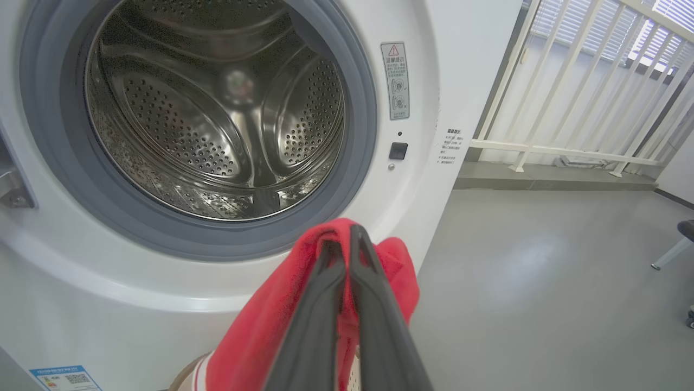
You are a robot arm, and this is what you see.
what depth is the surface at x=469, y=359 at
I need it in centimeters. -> 66.5 centimeters
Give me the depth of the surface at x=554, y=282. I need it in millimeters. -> 1044 millimeters
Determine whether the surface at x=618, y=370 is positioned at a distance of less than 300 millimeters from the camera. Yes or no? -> no
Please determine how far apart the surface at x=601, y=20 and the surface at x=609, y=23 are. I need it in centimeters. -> 6.2 centimeters
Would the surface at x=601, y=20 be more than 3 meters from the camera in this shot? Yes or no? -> no
